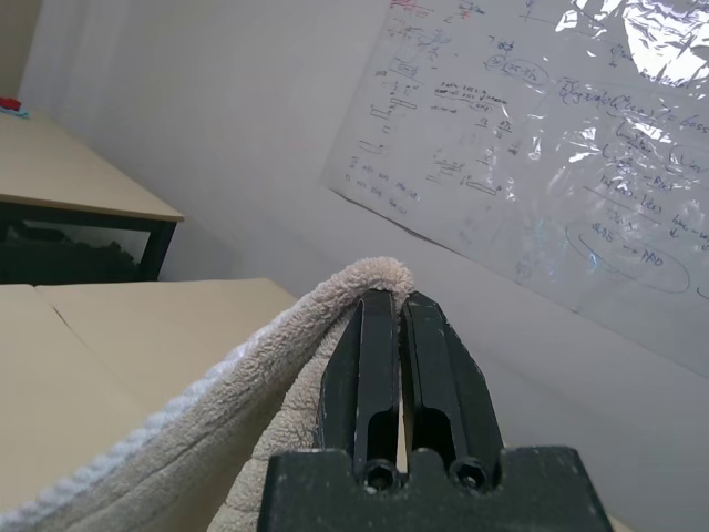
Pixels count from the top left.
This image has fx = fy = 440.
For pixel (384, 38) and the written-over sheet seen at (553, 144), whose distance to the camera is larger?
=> pixel (384, 38)
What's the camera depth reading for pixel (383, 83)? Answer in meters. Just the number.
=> 1.33
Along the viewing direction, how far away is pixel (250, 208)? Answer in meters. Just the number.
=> 1.57
